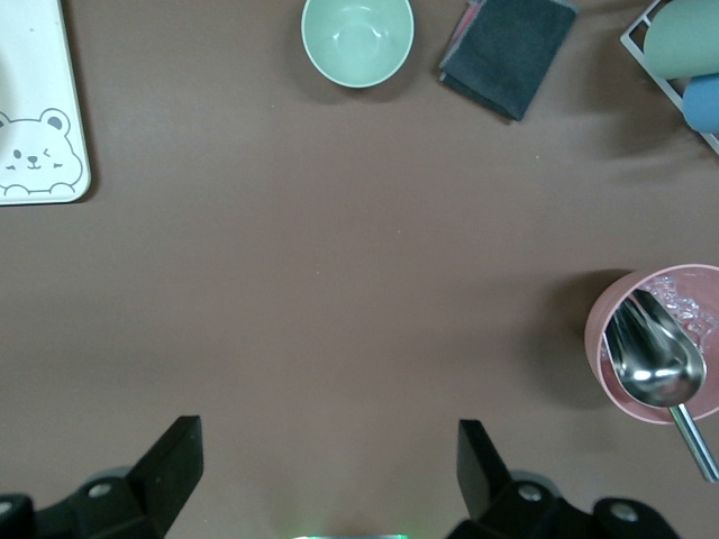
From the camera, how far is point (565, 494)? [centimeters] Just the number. 64.4
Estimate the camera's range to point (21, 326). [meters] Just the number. 0.576
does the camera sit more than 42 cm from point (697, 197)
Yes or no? yes
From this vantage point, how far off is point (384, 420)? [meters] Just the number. 0.614
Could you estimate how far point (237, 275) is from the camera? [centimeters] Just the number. 56.8
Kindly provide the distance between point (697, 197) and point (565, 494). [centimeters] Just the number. 45.8
